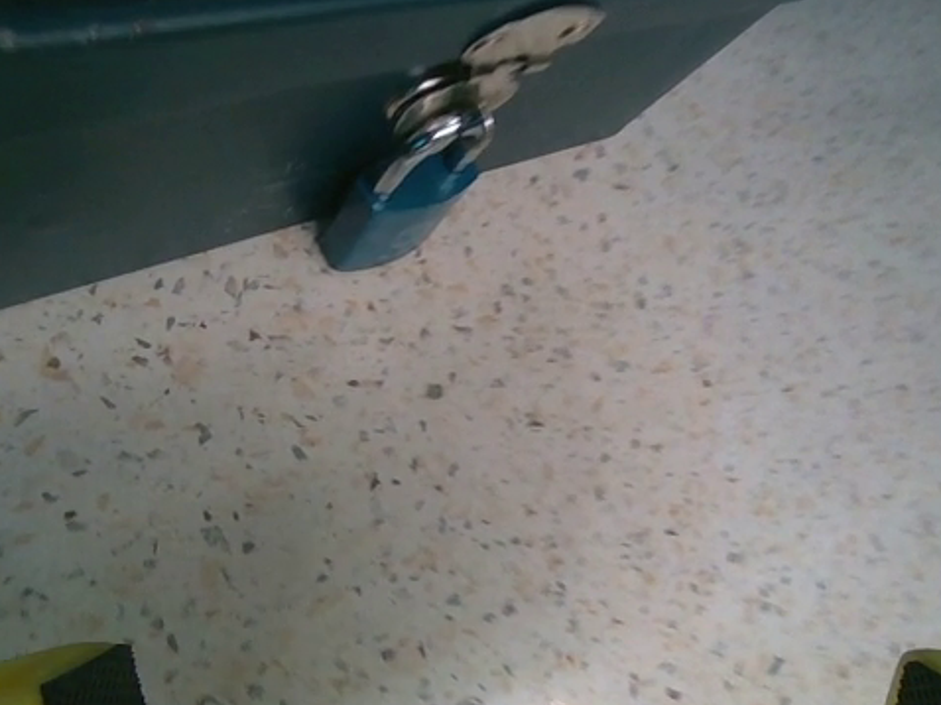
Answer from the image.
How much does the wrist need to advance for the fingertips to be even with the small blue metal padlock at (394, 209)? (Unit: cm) 6.5 centimetres.
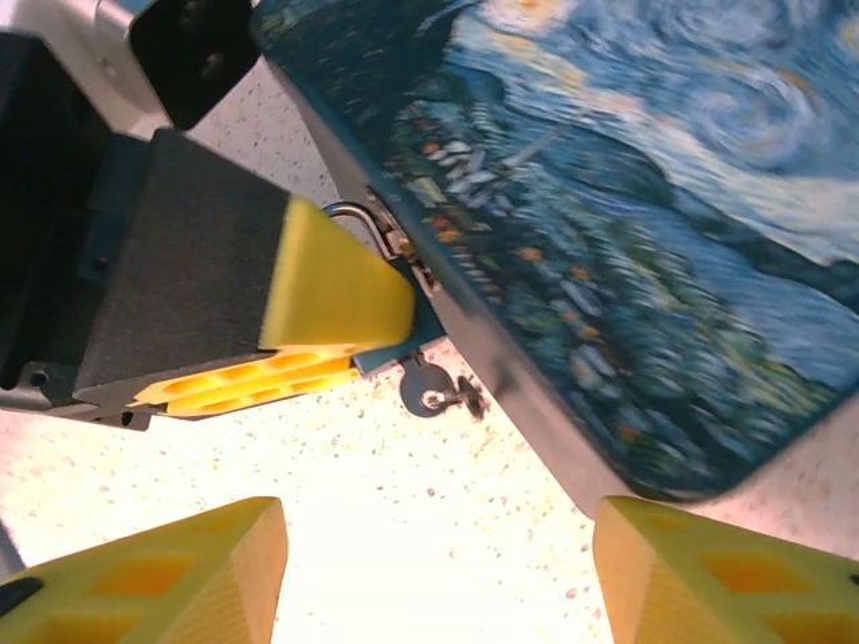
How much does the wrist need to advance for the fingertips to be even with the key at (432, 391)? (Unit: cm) 4.3 centimetres.
